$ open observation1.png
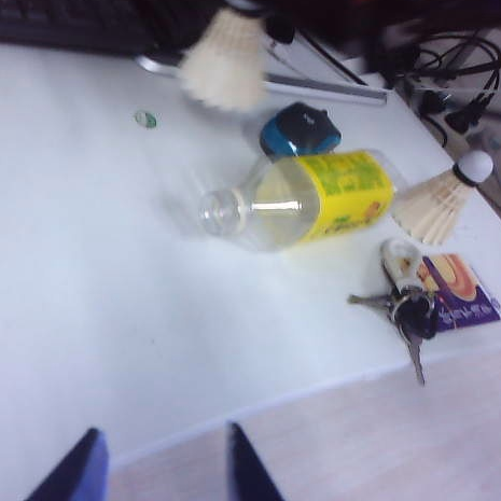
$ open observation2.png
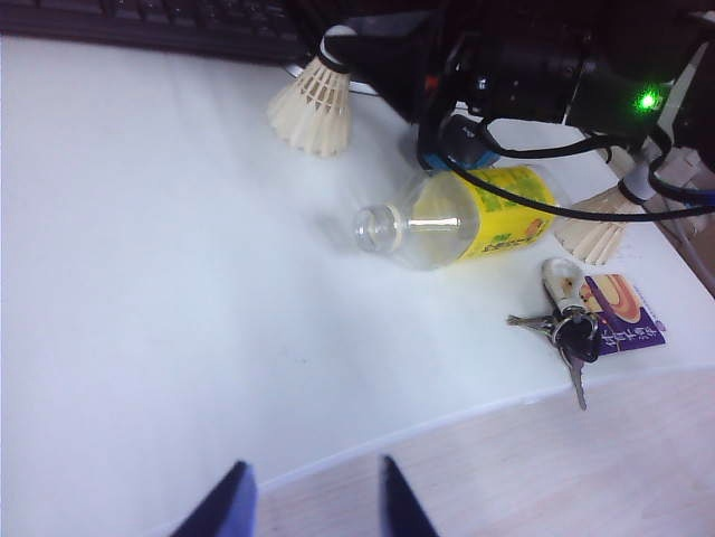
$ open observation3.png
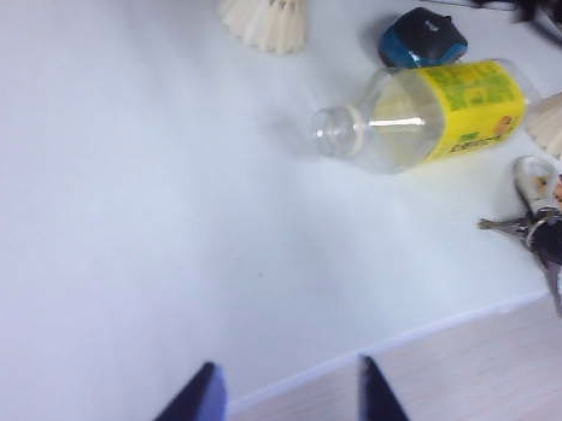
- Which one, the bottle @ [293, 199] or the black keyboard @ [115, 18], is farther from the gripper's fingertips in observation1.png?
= black keyboard
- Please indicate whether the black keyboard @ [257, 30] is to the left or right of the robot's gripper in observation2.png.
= left
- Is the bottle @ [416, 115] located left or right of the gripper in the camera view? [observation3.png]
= right
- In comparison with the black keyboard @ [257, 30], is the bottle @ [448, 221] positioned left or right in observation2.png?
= right
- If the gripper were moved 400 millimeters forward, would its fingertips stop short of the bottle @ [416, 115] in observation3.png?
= No
